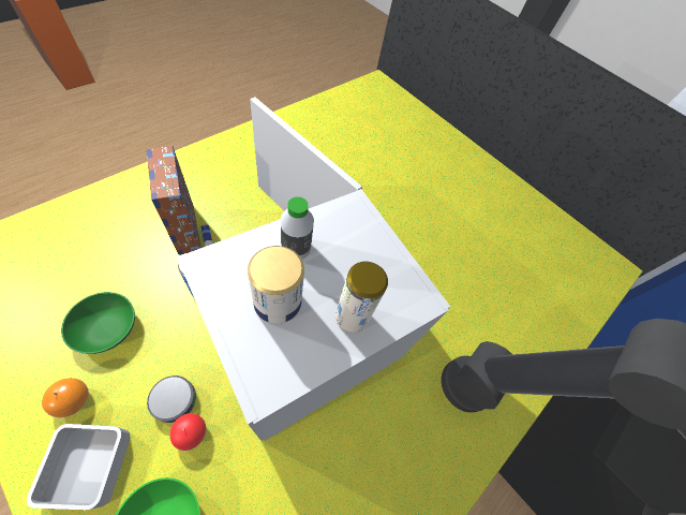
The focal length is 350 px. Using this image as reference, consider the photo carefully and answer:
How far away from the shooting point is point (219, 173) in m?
1.05

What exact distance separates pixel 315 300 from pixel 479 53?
40.19 inches

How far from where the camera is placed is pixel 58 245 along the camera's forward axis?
86.4 cm

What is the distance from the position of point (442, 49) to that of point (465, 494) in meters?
1.29

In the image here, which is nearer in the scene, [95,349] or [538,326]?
[95,349]

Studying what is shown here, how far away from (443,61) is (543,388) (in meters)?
1.10

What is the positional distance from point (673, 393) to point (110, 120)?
2926 mm

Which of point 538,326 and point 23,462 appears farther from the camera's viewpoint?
point 538,326

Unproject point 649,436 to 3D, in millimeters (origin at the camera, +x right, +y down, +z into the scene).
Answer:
(939, 547, 1082)

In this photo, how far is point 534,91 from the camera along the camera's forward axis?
1.05 meters

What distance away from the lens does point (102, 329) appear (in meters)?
0.77

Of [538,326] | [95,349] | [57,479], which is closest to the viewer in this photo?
[57,479]

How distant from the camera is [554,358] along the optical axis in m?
0.56

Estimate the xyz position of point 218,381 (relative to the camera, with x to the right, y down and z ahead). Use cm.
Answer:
(-26.7, 26.5, 75.4)

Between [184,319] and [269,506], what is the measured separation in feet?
1.39

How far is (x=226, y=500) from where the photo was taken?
65.1 centimetres

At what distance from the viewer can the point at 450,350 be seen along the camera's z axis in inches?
33.97

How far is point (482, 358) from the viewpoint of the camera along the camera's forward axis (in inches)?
28.13

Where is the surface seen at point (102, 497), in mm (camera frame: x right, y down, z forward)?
(-409, 407, 599)

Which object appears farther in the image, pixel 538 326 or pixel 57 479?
pixel 538 326

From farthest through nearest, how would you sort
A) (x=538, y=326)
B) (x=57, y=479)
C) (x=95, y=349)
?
(x=538, y=326) → (x=95, y=349) → (x=57, y=479)

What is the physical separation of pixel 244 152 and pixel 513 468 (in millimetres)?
1593

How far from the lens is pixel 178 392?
0.70 m
